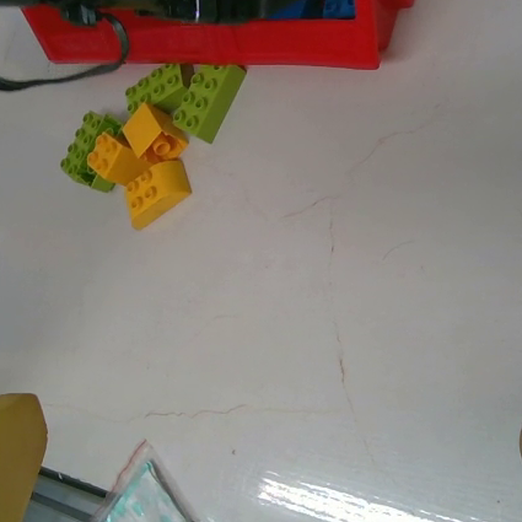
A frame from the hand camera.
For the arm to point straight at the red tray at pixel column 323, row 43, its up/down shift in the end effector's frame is 5.1 centimeters up.
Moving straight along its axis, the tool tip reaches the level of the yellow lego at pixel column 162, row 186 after 29.3 centimeters.
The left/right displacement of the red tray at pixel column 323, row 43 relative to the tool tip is 2.5 centimeters to the right.
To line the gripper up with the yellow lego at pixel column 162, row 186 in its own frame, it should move 9.4 centimeters to the left and 5.6 centimeters down.
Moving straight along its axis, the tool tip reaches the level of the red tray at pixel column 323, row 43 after 24.9 centimeters.
